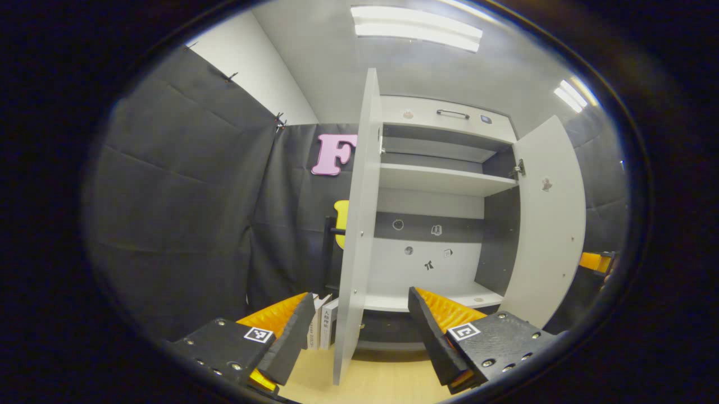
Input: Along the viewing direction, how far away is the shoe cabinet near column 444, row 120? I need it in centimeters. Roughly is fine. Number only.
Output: 45
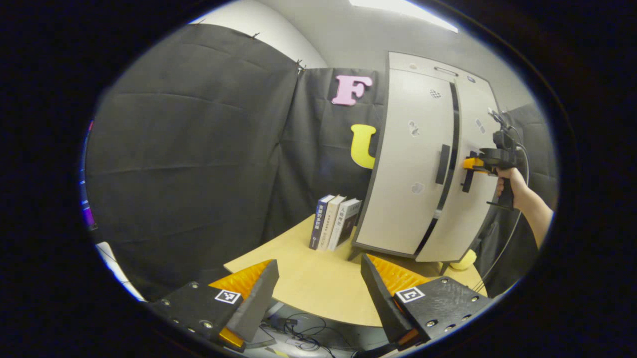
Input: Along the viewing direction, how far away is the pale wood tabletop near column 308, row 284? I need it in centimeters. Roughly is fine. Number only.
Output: 48
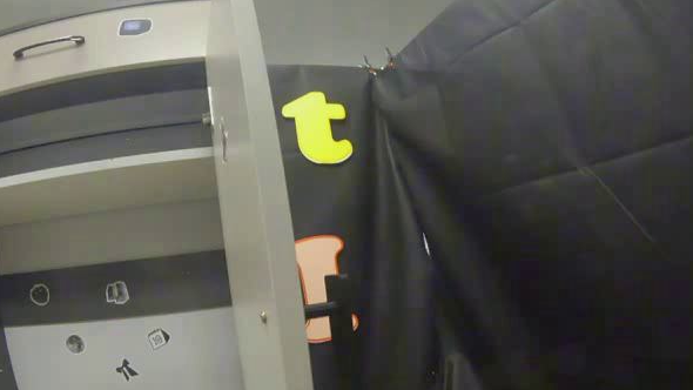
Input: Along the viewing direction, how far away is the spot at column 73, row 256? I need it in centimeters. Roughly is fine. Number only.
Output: 56
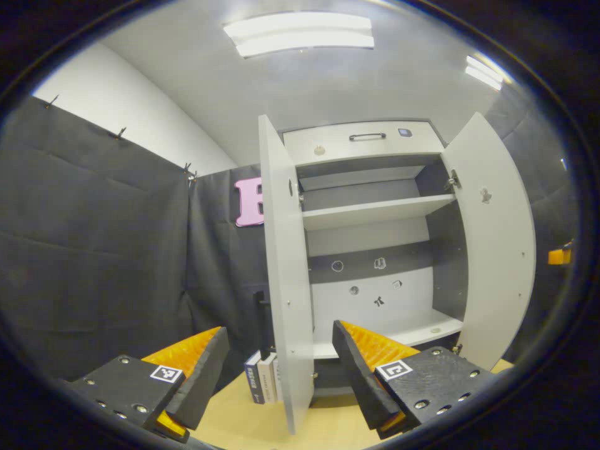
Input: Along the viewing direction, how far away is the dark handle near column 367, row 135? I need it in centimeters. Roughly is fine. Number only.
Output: 51
